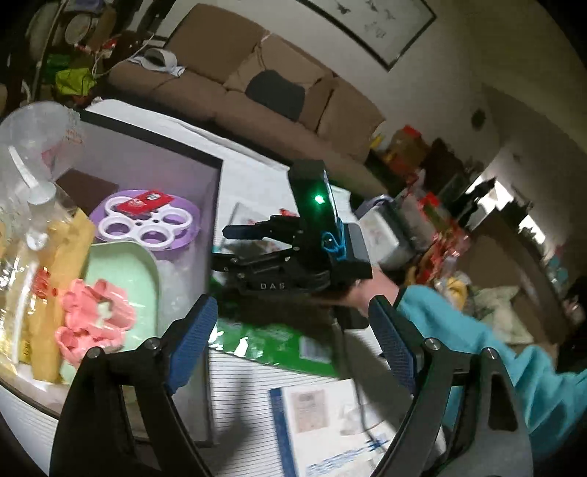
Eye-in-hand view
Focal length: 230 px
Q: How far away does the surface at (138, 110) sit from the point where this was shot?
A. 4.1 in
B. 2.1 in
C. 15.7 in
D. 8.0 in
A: C
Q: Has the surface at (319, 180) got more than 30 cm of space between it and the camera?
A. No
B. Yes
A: A
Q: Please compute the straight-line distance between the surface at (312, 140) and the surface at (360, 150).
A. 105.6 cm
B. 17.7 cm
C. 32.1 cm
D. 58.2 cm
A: D
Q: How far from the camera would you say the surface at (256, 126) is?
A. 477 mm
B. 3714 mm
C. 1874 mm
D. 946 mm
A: D
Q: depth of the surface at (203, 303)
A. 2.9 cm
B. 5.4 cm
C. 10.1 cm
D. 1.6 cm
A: C
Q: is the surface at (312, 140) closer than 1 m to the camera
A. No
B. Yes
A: A
